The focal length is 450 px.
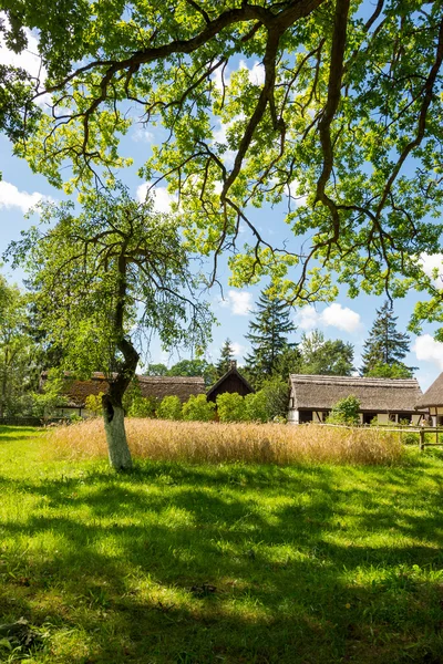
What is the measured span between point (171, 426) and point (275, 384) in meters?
31.4

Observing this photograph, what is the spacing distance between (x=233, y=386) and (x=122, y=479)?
27.1m

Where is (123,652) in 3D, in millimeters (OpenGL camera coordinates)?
(-696, -2276, -3213)

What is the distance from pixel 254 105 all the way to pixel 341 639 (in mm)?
9166

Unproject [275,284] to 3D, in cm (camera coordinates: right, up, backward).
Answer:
(173, 152, -1461)

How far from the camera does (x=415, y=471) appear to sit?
12047mm

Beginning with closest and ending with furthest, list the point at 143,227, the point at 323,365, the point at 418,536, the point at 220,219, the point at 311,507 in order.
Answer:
the point at 418,536 < the point at 311,507 < the point at 143,227 < the point at 220,219 < the point at 323,365

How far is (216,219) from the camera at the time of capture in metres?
12.0

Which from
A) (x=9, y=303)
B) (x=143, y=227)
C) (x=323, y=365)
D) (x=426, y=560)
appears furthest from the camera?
(x=323, y=365)

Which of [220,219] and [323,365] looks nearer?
[220,219]

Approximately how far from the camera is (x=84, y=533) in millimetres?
5641

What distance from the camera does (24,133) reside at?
616 cm

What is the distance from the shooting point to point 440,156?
9758 mm

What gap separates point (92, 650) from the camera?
3205 mm

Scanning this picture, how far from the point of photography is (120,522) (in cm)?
632

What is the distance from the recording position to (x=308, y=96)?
34.9 ft

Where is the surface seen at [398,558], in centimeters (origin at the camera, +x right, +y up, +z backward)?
(210, -269, -538)

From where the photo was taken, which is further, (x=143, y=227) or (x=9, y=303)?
(x=9, y=303)

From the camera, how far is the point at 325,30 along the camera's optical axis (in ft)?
24.2

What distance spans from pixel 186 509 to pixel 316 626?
387cm

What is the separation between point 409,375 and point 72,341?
5811 cm

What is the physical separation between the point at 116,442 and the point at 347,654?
7.61m

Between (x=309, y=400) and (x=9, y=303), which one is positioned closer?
(x=9, y=303)
